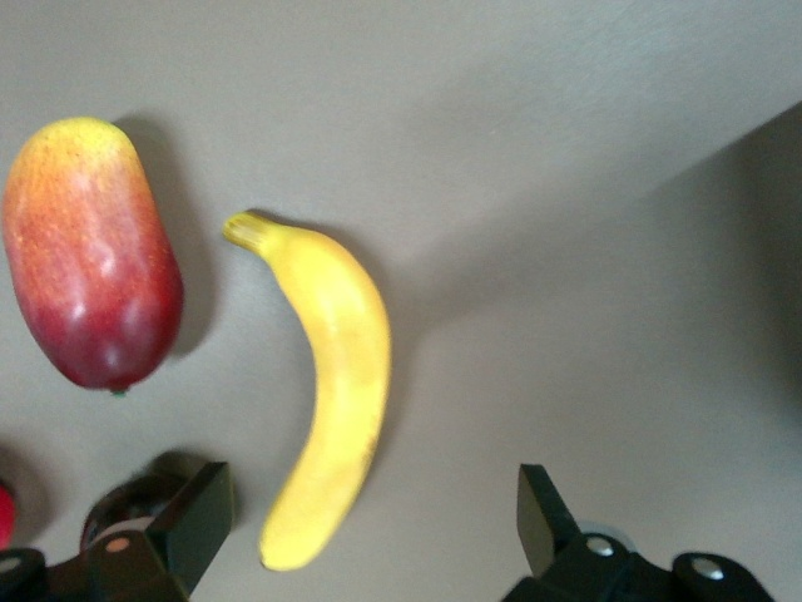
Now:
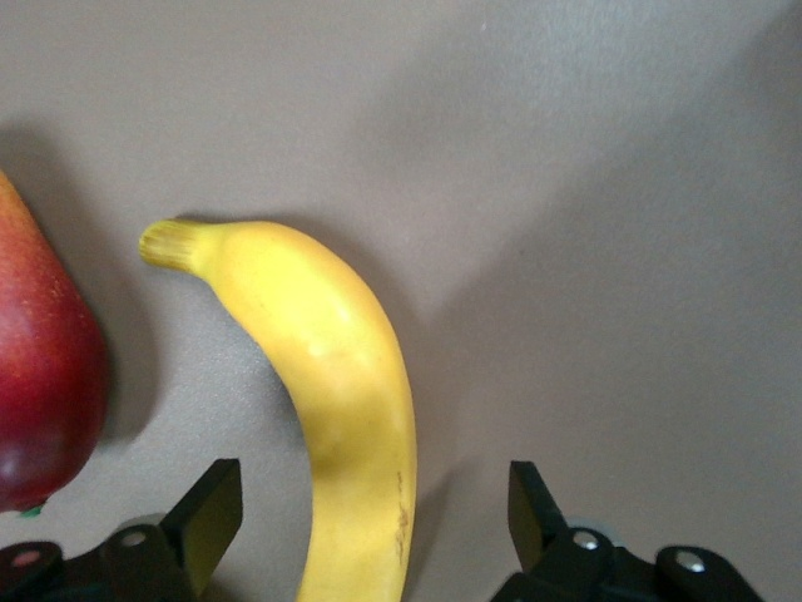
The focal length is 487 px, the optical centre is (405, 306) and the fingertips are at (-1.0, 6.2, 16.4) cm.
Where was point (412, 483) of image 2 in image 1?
[380, 424]
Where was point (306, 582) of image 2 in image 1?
[296, 472]
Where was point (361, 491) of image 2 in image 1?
[347, 423]
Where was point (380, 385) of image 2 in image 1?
[374, 358]
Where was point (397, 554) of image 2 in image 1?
[363, 466]
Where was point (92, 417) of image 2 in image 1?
[169, 338]
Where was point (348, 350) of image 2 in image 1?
[360, 333]
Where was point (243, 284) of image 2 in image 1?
[298, 275]
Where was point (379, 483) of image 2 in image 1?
[360, 421]
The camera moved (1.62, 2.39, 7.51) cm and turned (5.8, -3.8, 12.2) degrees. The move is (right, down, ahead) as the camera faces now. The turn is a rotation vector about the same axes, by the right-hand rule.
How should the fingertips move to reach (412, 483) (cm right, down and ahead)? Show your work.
Same point in image 1: (380, 424)
Lens distortion: small
Corrected for the turn = (380, 424) rotated by (-5.8, 3.8, -12.2) degrees = (443, 477)
Disparity in x = 443 - 412 = 31 px
Pixels from centre = 443 - 405 = 38 px
Depth = (focal length × move right - pixels from centre × move ahead) / disparity = (487 × 1.62 - 38 × 7.51) / 31 = (788.94 - 285.38) / 31 = 503.56 / 31 = 16.2 cm
Right of the camera = (x - centre x) × depth / focal length = (412 - 405) × 16.2 / 487 = 0.2 cm
Down from the camera = (y - centre y) × depth / focal length = (483 - 306) × 16.2 / 487 = 5.9 cm
Offset = (right, down, depth) - fingertips = (0.2, 5.9, 16.2) - (-1.0, 6.2, 16.4) = (1.2, -0.3, -0.2) cm
If I closed now, would that point be between the fingertips? yes
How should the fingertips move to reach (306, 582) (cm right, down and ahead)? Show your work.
Same point in image 1: (296, 472)
Lens distortion: small
Corrected for the turn = (296, 472) rotated by (-5.8, 3.8, -12.2) degrees = (369, 544)
Disparity in x = 369 - 306 = 63 px
Pixels from centre = 369 - 405 = -36 px
Depth = (focal length × move right - pixels from centre × move ahead) / disparity = (487 × 1.62 - (-36) × 7.51) / 63 = (788.94 - (-270.36)) / 63 = 1059.3 / 63 = 16.8 cm
Right of the camera = (x - centre x) × depth / focal length = (306 - 405) × 16.8 / 487 = -3.4 cm
Down from the camera = (y - centre y) × depth / focal length = (582 - 306) × 16.8 / 487 = 9.5 cm
Offset = (right, down, depth) - fingertips = (-3.4, 9.5, 16.8) - (-1.0, 6.2, 16.4) = (-2.4, 3.3, 0.4) cm
If I closed now, would that point be between the fingertips? no
